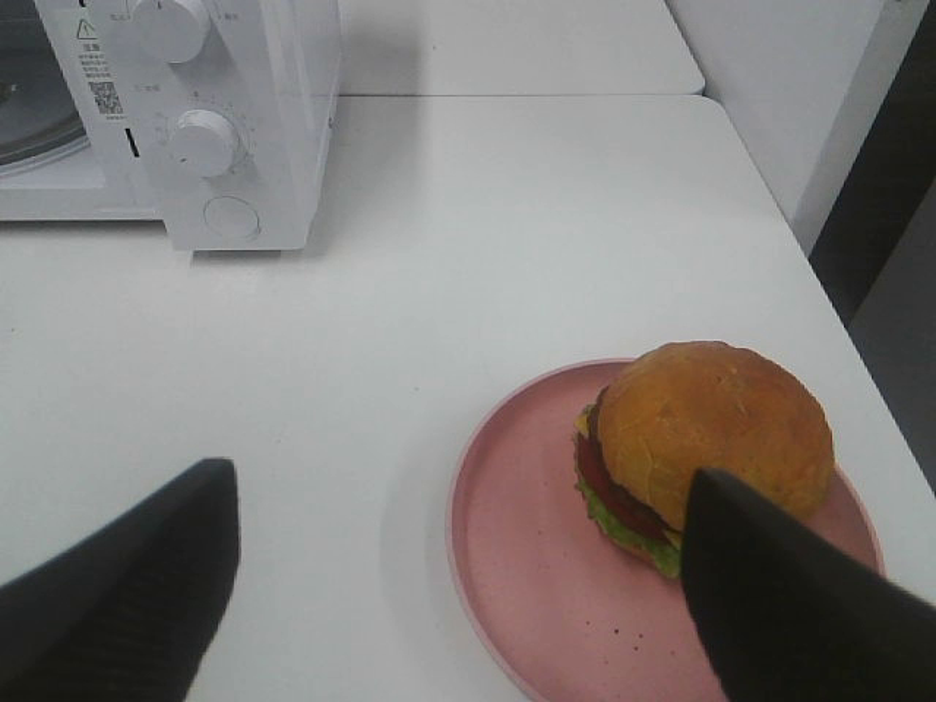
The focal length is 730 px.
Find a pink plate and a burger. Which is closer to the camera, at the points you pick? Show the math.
Pink plate: at (527, 527), depth ≈ 37.5 cm
Burger: at (701, 446), depth ≈ 30.6 cm
Compare the depths: 30.6 < 37.5
Closer: burger
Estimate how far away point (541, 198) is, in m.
0.590
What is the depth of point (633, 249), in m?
0.547
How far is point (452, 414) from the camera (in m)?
0.436
